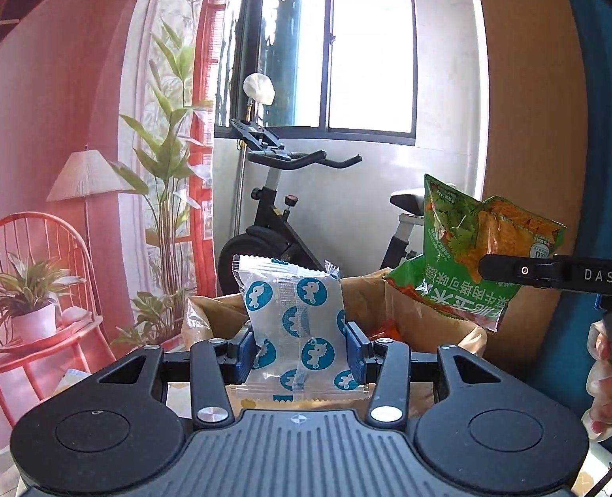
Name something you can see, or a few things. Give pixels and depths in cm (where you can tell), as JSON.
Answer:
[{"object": "potted plant", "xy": [32, 307]}, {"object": "green chip bag", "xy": [475, 248], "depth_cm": 16.5}, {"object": "cardboard box", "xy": [423, 327], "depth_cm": 35.6}, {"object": "exercise bike", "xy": [281, 228], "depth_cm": 122.6}]

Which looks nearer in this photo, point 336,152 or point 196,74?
point 196,74

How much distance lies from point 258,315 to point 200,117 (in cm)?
96.1

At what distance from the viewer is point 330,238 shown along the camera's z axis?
56.36 inches

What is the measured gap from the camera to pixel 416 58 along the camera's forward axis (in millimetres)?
1043

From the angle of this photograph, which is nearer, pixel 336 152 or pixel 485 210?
pixel 485 210

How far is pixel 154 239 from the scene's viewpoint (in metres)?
0.847

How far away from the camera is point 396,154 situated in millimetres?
1182

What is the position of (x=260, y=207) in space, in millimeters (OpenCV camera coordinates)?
(-193, -175, 1253)

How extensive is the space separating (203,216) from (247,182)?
633mm

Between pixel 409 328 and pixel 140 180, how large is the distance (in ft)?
2.615

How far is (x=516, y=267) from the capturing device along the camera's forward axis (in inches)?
5.66

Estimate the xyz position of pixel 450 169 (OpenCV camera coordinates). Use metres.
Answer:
(0.594, -0.329, 1.082)

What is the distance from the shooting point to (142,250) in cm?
81.3

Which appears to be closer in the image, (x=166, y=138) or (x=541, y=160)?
(x=541, y=160)

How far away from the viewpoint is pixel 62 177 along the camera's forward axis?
53.2cm

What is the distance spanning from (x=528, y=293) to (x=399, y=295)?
0.388m

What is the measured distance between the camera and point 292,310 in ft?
0.448
